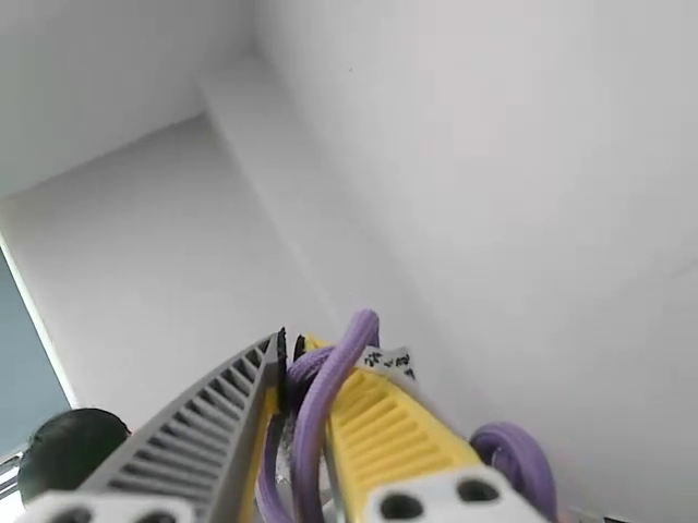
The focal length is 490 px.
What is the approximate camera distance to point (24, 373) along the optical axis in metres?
1.854

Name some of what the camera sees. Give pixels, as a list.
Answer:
- cord (326,382)
- smooth white wall (491,165)
